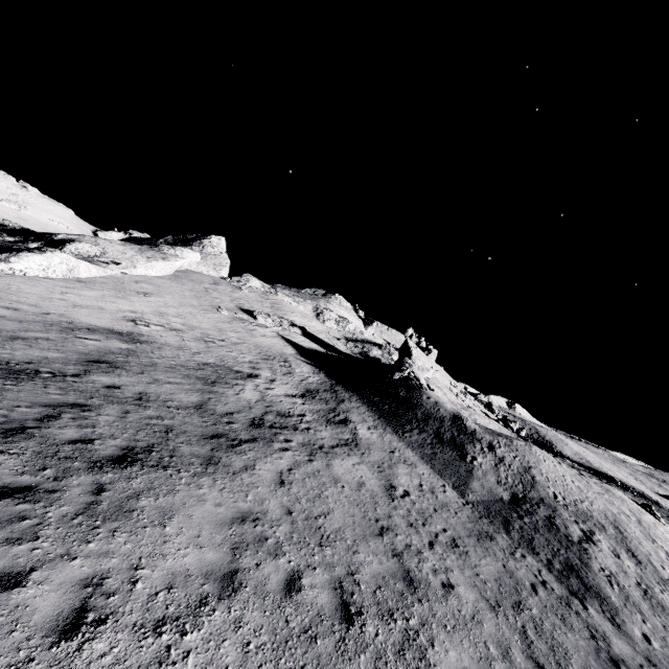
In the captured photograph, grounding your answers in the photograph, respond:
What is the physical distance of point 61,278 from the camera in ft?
66.4

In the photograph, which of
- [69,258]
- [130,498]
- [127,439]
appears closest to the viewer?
[130,498]

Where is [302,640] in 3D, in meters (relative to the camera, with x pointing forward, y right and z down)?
(5.10, -0.49, 4.66)

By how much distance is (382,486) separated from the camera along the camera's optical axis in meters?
12.0

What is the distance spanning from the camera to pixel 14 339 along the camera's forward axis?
11.8 meters

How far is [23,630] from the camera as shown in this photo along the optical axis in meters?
3.76

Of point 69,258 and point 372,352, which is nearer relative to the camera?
point 69,258

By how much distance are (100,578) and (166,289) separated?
26.2 meters

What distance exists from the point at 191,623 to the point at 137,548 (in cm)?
157

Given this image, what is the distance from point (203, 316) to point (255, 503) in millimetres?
20197

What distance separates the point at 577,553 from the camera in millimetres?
11977

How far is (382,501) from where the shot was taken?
10891 mm

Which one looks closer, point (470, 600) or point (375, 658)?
point (375, 658)

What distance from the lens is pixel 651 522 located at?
19.0m

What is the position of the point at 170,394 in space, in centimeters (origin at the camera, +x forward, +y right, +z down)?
(1281, -627, 230)

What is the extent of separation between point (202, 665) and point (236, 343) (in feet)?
67.7

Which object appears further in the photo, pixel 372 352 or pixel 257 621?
pixel 372 352

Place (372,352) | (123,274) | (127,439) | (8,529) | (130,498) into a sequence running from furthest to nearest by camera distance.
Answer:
(372,352)
(123,274)
(127,439)
(130,498)
(8,529)

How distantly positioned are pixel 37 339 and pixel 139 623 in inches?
486

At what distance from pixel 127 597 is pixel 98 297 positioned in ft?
65.1

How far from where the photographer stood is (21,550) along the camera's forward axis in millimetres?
4664

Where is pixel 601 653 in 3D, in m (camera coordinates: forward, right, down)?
(7.64, 6.10, 7.30)

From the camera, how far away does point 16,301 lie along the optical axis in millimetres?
15062
